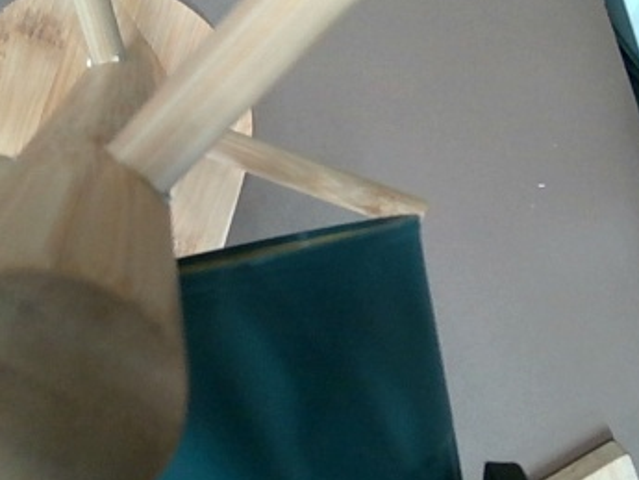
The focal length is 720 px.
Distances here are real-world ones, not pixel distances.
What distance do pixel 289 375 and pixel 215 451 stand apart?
1.5cm

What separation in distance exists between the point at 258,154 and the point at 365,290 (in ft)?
0.295

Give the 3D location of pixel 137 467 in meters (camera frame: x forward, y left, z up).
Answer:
(0.061, 0.015, -0.019)

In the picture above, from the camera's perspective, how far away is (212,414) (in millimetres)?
104

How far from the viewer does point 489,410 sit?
43.1 cm

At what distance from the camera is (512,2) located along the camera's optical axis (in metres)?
0.353

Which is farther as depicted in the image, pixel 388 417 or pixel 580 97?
pixel 580 97

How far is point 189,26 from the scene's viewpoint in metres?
0.310

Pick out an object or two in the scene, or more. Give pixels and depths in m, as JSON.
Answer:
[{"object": "wooden peg rack", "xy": [36, 373], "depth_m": 0.056}, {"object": "dark teal cup", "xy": [295, 412], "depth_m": 0.107}]

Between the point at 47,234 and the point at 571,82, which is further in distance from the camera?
the point at 571,82

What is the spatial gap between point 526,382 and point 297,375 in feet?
1.163

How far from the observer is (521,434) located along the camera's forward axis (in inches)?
17.44

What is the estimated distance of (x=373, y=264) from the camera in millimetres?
114

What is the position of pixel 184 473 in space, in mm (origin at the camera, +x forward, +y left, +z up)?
(106, 20, -34)

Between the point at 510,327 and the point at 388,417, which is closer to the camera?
the point at 388,417

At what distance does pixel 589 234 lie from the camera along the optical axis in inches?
16.03

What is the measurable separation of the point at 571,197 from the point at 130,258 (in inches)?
14.52

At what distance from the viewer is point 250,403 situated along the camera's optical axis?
104 mm
